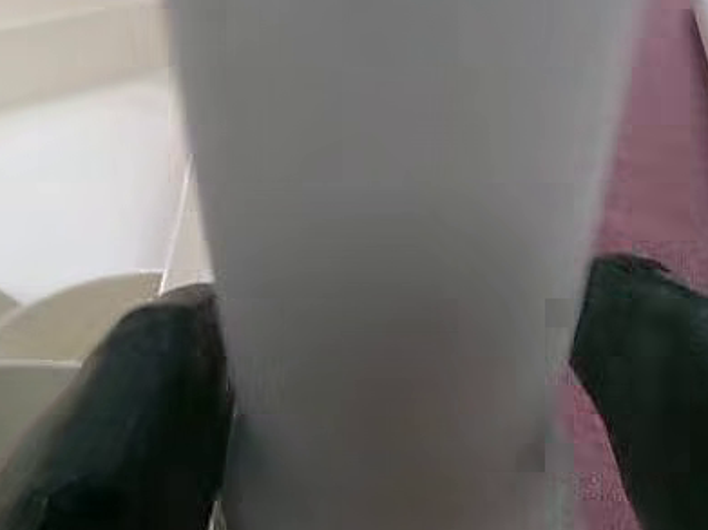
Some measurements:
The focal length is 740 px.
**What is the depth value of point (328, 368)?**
0.072 meters

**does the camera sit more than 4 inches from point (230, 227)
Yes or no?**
no

